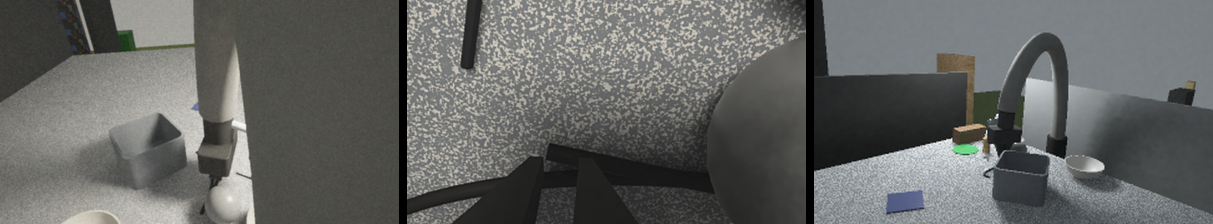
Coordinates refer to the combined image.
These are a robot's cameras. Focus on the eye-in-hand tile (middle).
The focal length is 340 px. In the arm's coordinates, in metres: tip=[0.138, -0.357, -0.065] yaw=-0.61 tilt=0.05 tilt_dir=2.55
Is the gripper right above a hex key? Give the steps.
Hex key: pixel (472, 6)
Spot straight below the gripper: (568, 135)
Error right in the picture ≈ -0.030 m
Error up in the picture ≈ 0.050 m
Picture right, in the arm's axes = (cos(yaw), sin(yaw)) = (cos(-0.61), sin(-0.61)) = (0.820, -0.573)
Picture up, in the arm's axes = (-sin(yaw), cos(yaw)) = (0.573, 0.820)
Move = error right × picture right + error up × picture up = -0.030 × (0.820, -0.573) + 0.050 × (0.573, 0.820) = (0.004, 0.058) m
Goal = tip + move = (0.138, -0.357) + (0.004, 0.058) = (0.142, -0.299) m
Length of the move = √(0.004² + 0.058²) = 0.058 m
Lined up (within 0.02 m)? 0.058 ≥ 0.02, so no
